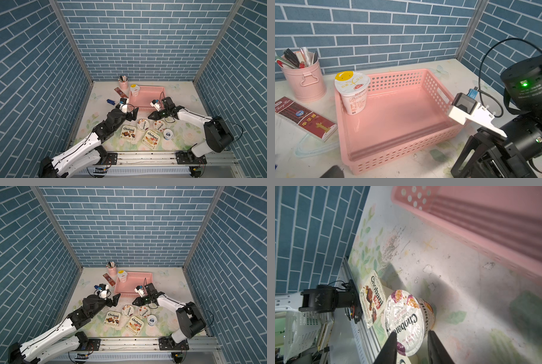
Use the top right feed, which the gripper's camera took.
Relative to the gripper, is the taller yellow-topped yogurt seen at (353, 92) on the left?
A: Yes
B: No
A
